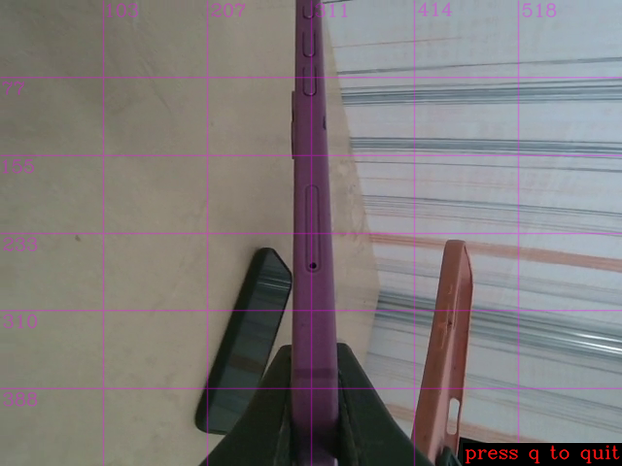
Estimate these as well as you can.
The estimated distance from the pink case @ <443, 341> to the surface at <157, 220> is 17 cm.
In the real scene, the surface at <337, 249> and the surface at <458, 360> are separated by 33 cm, point to point.
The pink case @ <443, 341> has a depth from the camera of 20 cm.
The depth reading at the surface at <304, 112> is 9 cm.
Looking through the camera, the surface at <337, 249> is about 57 cm away.
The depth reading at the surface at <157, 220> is 21 cm.
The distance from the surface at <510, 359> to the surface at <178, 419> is 86 cm.
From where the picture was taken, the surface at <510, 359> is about 88 cm away.
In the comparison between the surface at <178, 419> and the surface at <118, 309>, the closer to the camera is the surface at <118, 309>.
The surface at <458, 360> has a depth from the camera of 25 cm.
